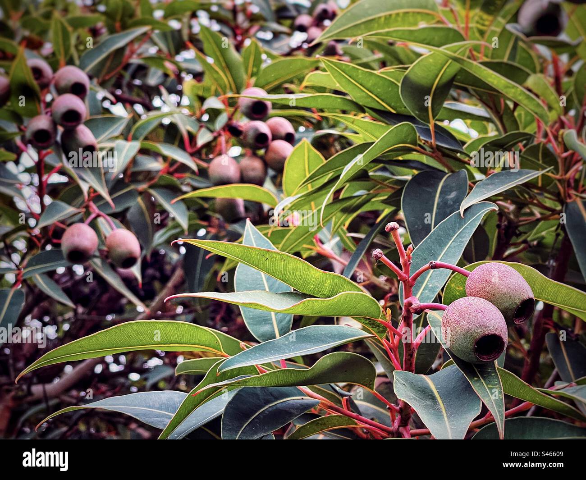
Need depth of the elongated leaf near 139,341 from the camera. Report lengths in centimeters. 36.9 centimeters
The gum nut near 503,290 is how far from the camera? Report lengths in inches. 13.5 inches
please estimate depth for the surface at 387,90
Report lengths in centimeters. 46.5 centimeters
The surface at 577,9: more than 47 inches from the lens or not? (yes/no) No
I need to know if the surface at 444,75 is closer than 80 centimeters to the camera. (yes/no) Yes
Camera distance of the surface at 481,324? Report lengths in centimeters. 33.4 centimeters
